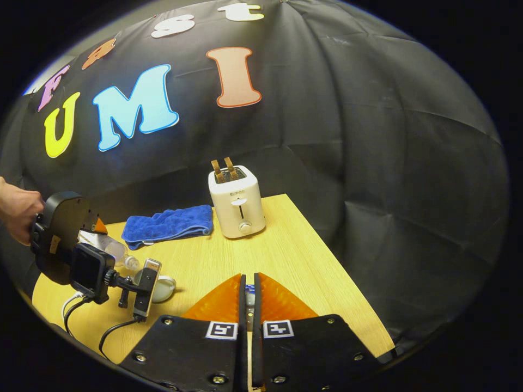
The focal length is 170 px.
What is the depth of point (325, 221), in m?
0.636
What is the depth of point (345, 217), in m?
0.542
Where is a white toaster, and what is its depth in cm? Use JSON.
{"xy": [236, 196], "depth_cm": 40.3}
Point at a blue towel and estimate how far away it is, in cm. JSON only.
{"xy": [178, 224], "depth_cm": 51.3}
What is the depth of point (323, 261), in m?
0.311
